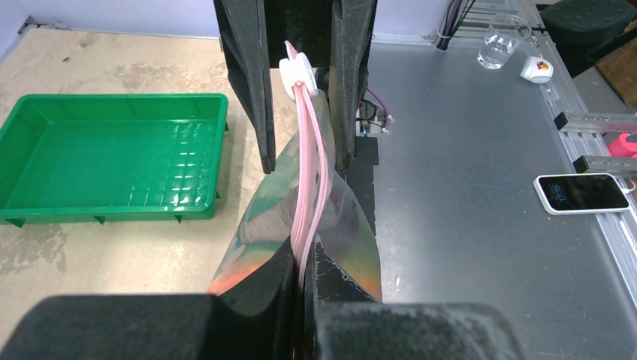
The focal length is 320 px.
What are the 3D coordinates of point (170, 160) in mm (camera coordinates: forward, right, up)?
(590, -281, 40)

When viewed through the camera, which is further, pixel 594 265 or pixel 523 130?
pixel 523 130

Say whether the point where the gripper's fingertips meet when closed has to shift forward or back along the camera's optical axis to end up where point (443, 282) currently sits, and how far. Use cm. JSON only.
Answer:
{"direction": "forward", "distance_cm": 34.9}

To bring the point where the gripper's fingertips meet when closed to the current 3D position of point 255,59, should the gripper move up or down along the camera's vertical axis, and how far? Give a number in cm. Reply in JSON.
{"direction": "up", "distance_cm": 7.2}

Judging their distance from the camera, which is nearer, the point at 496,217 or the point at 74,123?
the point at 496,217

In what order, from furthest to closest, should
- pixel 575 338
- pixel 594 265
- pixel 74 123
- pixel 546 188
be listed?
pixel 74 123 > pixel 546 188 > pixel 594 265 > pixel 575 338

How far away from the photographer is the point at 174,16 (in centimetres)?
79.3

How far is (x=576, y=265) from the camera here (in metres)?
0.521

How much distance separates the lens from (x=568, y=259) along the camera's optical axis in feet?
1.725

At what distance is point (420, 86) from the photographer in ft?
2.359

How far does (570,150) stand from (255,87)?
0.742 m

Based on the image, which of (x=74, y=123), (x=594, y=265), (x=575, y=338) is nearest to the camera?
(x=575, y=338)

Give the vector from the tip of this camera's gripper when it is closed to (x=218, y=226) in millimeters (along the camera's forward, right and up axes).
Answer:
(385, -166, -49)

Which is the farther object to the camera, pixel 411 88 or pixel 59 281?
pixel 411 88

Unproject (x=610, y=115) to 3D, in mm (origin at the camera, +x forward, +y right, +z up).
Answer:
(677, 609, 142)

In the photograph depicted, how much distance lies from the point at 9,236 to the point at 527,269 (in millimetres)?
829

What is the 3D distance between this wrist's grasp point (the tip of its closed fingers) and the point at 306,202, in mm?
35

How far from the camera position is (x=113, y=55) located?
2.419 ft

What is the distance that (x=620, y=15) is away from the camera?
1.048m

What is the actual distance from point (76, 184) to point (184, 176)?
0.184 m

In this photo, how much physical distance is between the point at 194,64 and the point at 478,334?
2.692 feet

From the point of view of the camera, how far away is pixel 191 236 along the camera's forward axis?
1.712ft

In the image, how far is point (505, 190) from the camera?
589mm

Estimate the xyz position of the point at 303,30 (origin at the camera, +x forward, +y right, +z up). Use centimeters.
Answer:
(17.1, -1.1, 8.1)

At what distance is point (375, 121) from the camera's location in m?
0.651

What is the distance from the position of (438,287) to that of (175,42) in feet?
2.564

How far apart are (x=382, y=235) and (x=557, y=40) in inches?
40.61
